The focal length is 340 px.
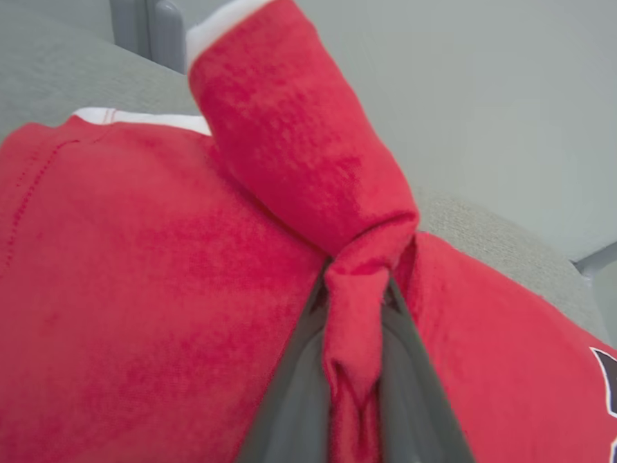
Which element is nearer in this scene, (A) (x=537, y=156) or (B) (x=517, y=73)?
(B) (x=517, y=73)

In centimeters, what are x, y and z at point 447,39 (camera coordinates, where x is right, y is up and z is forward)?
(19.0, 26.2, 44.9)

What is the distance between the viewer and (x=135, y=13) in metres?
0.53

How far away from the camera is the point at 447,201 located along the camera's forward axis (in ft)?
0.96

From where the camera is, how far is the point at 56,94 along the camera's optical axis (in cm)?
21.7

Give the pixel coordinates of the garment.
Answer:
(105, 299)

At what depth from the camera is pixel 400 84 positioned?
1.691 ft

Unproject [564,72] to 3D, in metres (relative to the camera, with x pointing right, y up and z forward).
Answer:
(0.358, 0.224, 0.440)

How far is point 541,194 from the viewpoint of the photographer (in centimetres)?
60.8

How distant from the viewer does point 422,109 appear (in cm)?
53.7

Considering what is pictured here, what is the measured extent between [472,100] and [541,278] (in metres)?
0.34

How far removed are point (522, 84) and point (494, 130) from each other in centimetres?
8.4

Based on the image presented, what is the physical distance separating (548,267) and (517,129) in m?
0.33

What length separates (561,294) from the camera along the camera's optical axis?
27.3cm

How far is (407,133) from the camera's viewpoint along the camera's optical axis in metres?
0.58

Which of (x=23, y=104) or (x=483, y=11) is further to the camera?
(x=483, y=11)

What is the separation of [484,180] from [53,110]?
24.86 inches

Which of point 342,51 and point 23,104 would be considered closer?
point 23,104
